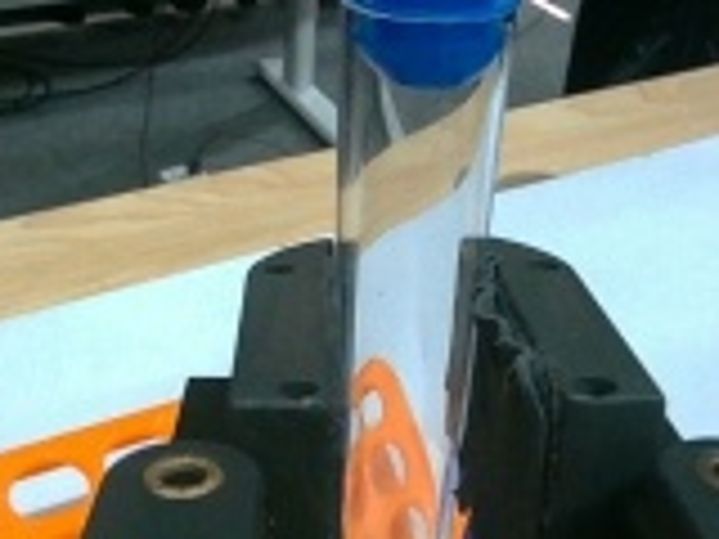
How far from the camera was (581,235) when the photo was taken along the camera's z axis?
1.379 feet

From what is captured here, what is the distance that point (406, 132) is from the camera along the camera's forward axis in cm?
7.0

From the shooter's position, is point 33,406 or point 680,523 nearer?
point 680,523

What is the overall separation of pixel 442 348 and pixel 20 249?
0.36 metres

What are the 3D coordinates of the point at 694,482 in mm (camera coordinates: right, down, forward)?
(24, 16, 72)

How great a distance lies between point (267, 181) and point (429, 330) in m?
0.40

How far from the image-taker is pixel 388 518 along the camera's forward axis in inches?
3.48

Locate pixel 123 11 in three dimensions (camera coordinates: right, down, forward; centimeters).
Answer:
(-53.5, -58.3, 219.7)

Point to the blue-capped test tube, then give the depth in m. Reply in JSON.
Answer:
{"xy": [415, 267], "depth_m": 0.075}

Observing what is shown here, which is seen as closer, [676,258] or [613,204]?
[676,258]

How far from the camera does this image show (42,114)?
1.82 m

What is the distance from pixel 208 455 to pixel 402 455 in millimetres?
19

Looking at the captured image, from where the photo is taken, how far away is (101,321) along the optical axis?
0.34m

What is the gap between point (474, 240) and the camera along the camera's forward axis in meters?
0.08

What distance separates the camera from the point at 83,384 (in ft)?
1.04

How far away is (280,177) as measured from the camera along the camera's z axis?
48.2 centimetres

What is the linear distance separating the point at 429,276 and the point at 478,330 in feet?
0.05
